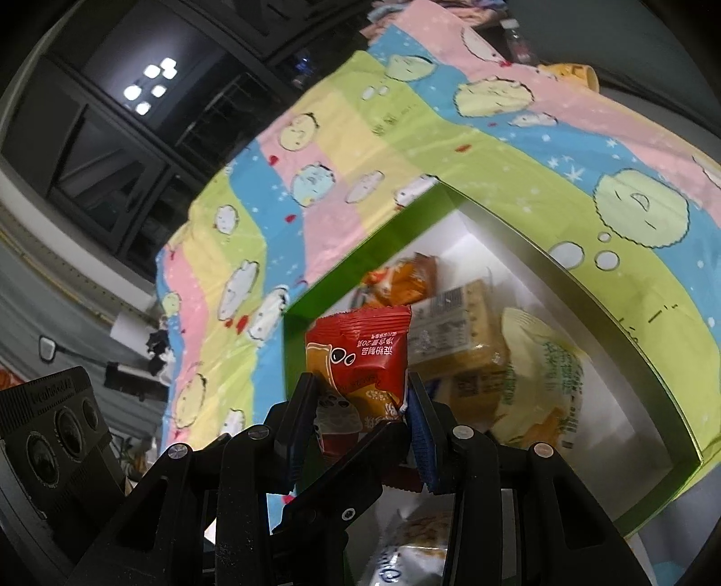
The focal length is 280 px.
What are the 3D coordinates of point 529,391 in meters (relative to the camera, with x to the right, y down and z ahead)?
(0.089, 0.043, 0.120)

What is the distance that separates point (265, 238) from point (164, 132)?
37.78 inches

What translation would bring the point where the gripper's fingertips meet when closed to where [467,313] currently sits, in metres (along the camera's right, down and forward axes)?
(0.062, -0.033, 0.024)

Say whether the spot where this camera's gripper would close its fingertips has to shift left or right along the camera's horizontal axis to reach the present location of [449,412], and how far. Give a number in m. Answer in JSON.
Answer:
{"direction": "right", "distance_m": 0.031}

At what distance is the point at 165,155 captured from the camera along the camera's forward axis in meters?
0.88

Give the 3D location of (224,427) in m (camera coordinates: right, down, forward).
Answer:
(-0.207, 0.184, 0.366)

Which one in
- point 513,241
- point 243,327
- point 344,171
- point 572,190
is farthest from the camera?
point 344,171

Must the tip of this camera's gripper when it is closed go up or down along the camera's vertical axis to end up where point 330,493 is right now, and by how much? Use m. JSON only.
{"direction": "down", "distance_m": 0.020}

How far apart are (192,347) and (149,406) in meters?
1.59

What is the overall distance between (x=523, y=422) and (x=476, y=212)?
148 mm

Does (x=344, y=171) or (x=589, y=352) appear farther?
(x=344, y=171)

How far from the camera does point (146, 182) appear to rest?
935 mm

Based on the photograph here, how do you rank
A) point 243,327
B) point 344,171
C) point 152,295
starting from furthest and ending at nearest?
point 152,295, point 344,171, point 243,327

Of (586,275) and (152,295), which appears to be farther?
(152,295)

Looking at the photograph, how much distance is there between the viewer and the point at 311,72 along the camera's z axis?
90.6cm

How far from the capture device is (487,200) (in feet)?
0.88

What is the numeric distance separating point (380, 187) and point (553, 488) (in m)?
0.45

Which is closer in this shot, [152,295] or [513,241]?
[513,241]

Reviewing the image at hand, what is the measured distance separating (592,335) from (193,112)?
4.951ft

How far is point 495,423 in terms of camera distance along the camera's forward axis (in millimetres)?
118

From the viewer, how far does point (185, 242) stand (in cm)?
66.4

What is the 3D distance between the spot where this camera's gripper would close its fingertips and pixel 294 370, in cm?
11.2

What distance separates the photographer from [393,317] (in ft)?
0.34

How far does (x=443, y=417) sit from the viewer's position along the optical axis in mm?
86

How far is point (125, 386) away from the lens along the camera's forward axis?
106.0 centimetres

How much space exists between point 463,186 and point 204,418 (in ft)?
1.83

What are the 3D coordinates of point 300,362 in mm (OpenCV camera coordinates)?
(-51, 48, 238)
